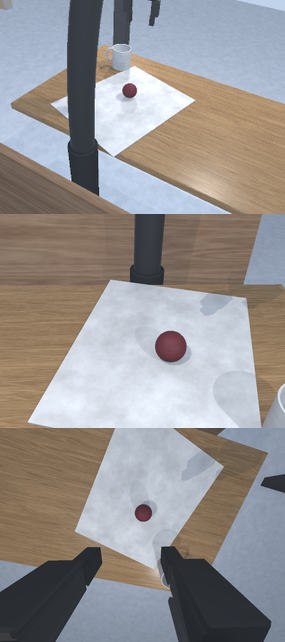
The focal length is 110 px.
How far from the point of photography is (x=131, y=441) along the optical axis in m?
0.33

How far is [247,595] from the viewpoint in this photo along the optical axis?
1.51m

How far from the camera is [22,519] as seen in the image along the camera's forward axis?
0.40 meters

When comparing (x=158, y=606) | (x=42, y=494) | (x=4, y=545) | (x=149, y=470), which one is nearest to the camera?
(x=149, y=470)

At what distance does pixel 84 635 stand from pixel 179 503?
236.5 cm

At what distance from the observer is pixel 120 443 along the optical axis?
32.7 cm

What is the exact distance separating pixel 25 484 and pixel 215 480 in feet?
2.04

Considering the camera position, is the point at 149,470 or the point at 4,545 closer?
the point at 149,470

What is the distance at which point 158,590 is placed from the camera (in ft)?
4.80

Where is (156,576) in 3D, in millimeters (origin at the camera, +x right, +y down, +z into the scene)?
(63, 177, 479)

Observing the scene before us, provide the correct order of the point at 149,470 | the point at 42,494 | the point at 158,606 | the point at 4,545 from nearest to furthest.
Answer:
the point at 149,470, the point at 42,494, the point at 4,545, the point at 158,606

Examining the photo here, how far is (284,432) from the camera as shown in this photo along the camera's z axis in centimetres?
94.1

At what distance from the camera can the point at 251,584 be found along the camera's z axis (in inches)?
57.01

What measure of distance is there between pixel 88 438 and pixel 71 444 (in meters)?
0.06

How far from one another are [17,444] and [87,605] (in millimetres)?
1760

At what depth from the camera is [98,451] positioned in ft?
1.10

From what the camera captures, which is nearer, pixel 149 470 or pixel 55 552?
pixel 149 470

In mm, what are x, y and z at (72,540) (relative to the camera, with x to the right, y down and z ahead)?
(-263, 20, 424)

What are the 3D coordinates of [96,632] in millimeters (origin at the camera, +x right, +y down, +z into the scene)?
(-696, 1489, 1706)

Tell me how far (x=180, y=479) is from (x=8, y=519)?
61.3 centimetres

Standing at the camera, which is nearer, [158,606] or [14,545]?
[14,545]

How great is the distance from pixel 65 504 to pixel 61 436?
193 mm

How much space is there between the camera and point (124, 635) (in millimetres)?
1736
